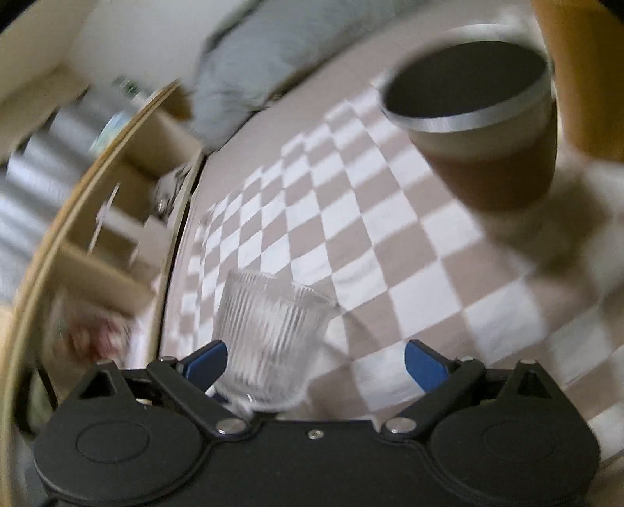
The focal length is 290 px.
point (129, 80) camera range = 93.4 cm
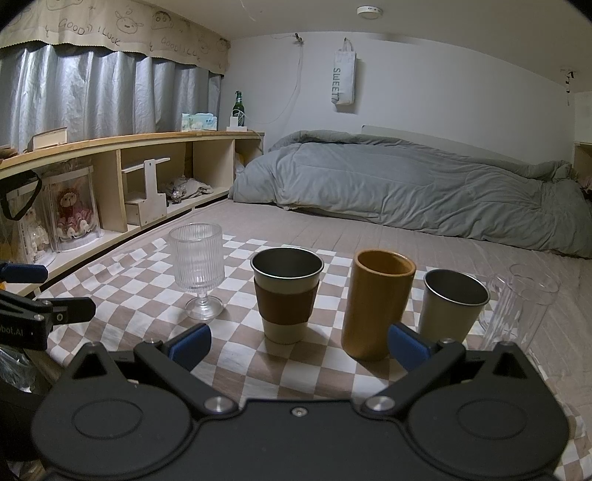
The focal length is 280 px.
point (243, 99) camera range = 145.3 cm
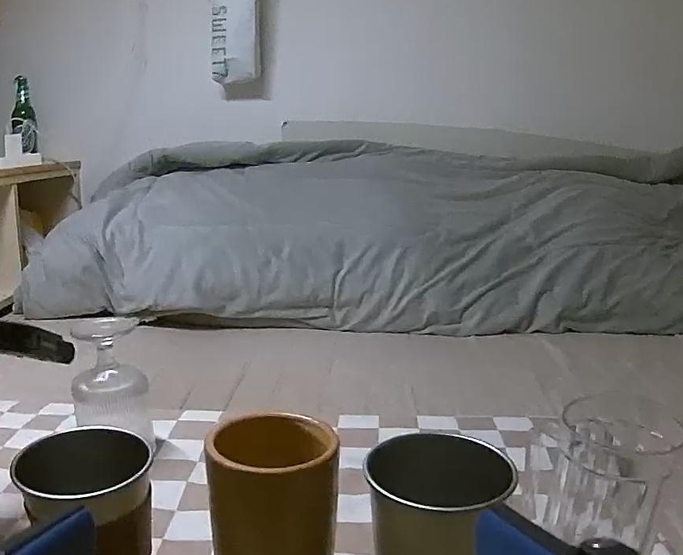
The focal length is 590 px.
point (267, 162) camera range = 144.5 cm
